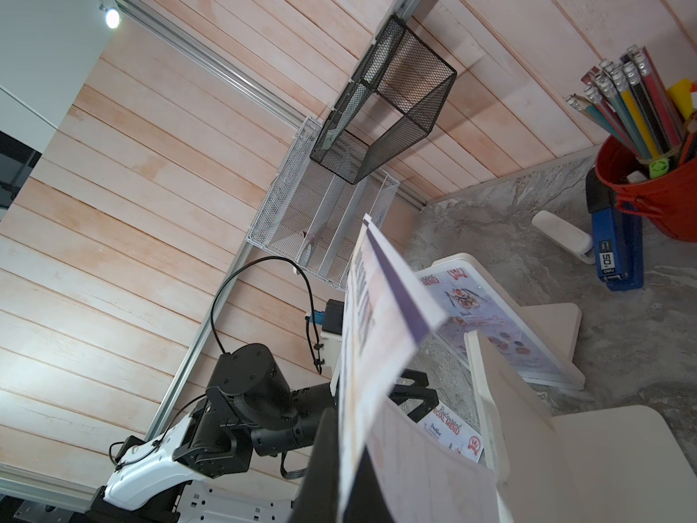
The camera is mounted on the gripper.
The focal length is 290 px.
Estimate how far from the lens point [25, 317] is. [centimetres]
Close to 65.5cm.
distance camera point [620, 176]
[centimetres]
That's 34.3cm.
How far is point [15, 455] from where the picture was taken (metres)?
I'd estimate 0.647m.
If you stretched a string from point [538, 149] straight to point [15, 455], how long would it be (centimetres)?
Best guess: 129.4cm.
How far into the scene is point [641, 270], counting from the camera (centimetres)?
Depth: 36.1cm.
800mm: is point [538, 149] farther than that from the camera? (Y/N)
N
